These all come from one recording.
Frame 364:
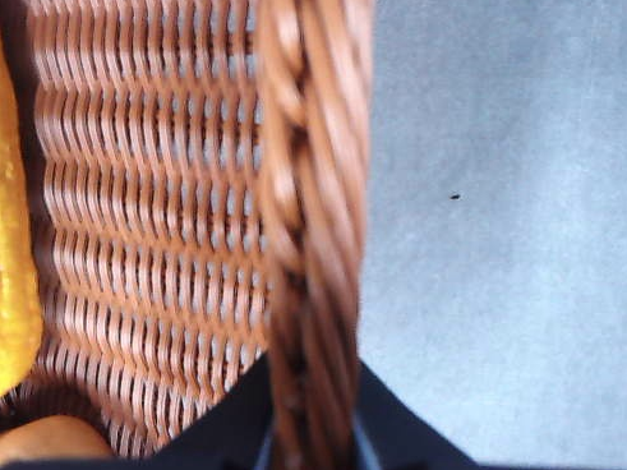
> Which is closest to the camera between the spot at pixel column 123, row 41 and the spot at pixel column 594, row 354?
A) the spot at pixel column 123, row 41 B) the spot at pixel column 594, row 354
A) the spot at pixel column 123, row 41
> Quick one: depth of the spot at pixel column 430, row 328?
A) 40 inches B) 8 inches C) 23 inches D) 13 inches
D) 13 inches
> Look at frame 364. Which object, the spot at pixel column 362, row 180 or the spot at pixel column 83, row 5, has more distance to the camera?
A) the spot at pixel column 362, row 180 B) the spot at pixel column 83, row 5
B) the spot at pixel column 83, row 5
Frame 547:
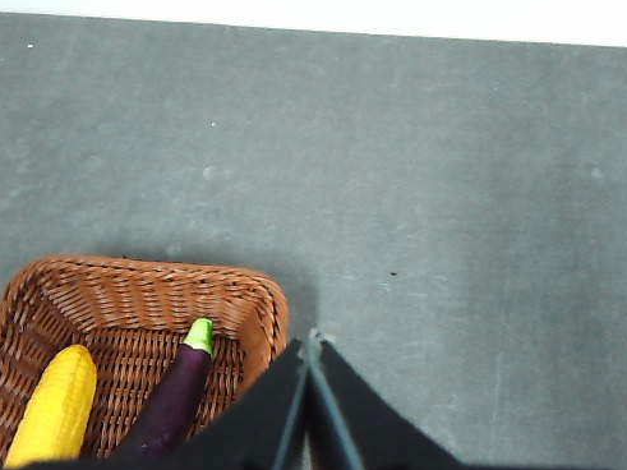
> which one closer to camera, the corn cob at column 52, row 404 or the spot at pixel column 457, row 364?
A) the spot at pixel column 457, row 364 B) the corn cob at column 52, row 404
B) the corn cob at column 52, row 404
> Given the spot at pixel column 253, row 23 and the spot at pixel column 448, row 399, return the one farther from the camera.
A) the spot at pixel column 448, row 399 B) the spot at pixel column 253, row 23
B) the spot at pixel column 253, row 23
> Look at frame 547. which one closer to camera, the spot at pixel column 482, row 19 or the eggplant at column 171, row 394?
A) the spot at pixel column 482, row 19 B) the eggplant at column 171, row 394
B) the eggplant at column 171, row 394
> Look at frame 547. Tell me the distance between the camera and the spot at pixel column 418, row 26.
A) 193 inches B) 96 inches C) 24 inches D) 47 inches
C) 24 inches
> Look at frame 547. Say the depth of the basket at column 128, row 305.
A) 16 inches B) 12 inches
A) 16 inches
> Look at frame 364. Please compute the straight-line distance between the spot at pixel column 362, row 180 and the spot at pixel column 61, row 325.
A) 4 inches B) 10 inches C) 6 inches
C) 6 inches
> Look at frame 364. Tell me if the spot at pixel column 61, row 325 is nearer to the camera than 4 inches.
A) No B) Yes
A) No
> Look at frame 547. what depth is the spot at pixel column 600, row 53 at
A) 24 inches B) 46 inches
A) 24 inches
